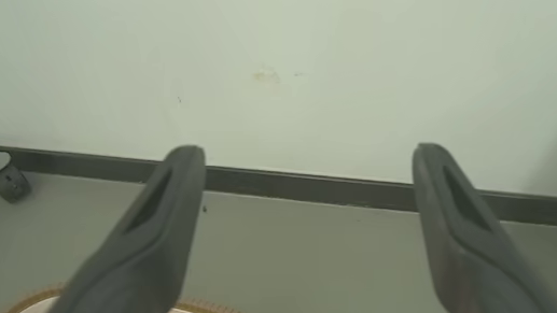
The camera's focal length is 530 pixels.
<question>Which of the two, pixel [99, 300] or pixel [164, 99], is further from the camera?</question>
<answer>pixel [164, 99]</answer>
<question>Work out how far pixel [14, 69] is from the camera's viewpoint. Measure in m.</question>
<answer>0.741</answer>
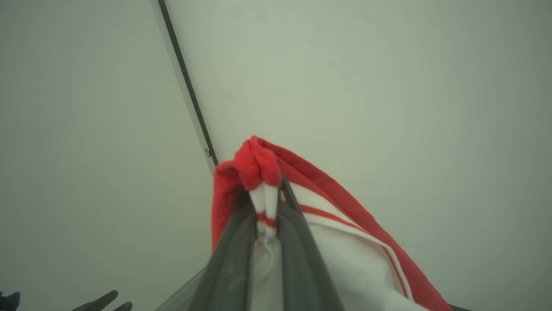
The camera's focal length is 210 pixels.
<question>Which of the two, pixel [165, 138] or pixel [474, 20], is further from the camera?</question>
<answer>pixel [165, 138]</answer>
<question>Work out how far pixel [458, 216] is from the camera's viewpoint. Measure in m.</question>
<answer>0.422</answer>
